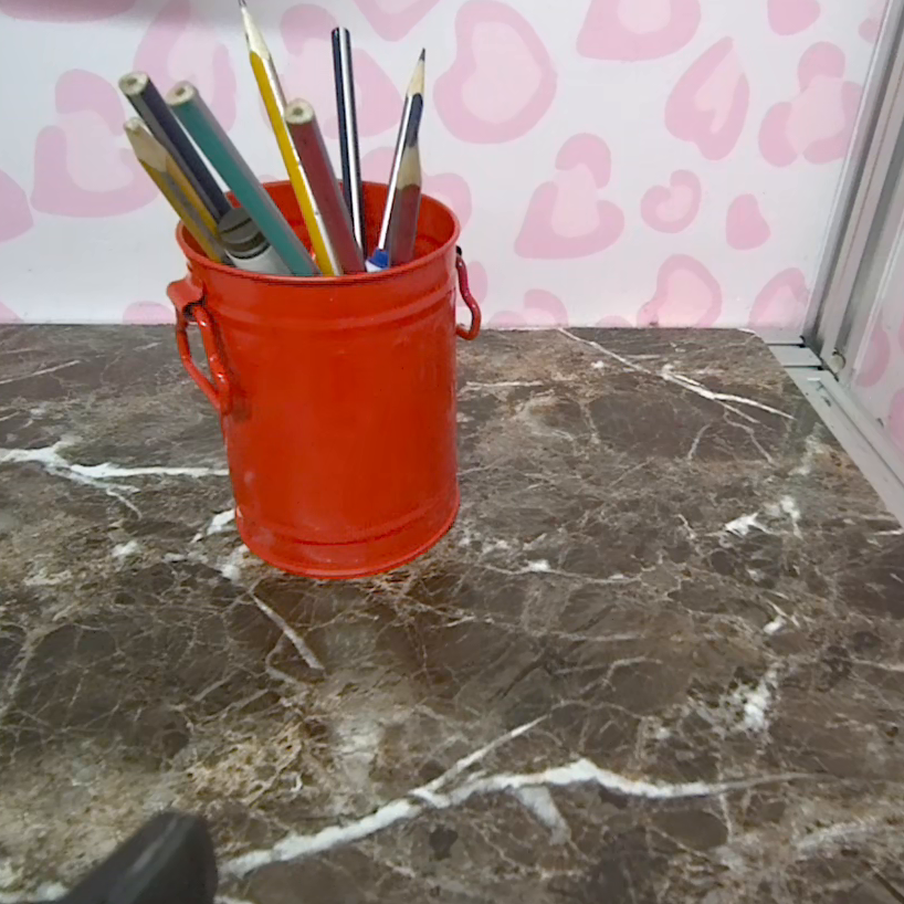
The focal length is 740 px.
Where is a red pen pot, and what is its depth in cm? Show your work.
Pixel: (328, 380)
Edges: (320, 277), (360, 576)
Apparent span = √((360 − 320)² + (576 − 277)²) = 302 px
Actual span ≈ 10.9 cm
Depth = focal length × actual span ÷ apparent span = 740 × 10.9 ÷ 302 = 26.7 cm
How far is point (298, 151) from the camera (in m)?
0.255
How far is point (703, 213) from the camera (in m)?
0.490
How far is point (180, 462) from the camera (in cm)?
33.1
